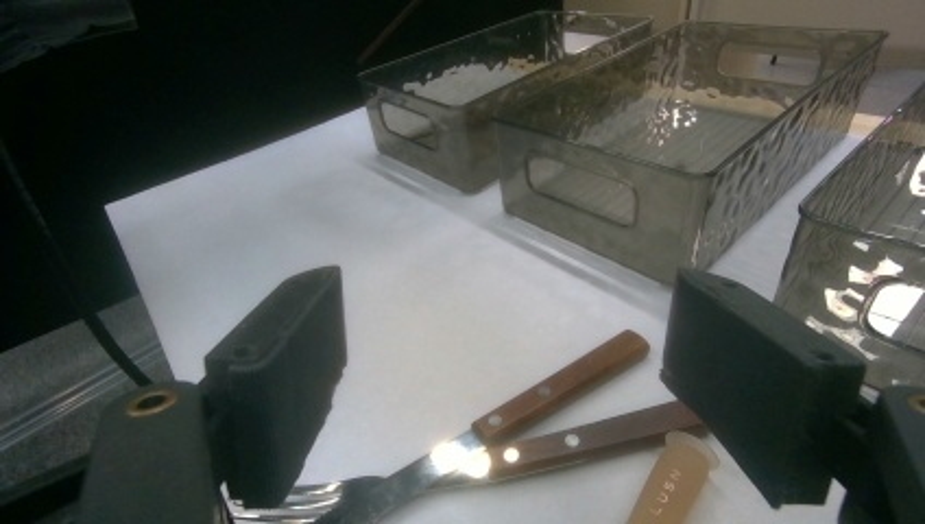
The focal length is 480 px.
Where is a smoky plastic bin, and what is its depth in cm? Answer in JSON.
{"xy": [657, 149], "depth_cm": 40.7}
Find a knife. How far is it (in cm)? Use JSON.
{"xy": [620, 352], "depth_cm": 23.5}
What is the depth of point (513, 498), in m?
0.20
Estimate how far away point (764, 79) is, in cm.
41.5
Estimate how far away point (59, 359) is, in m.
1.31
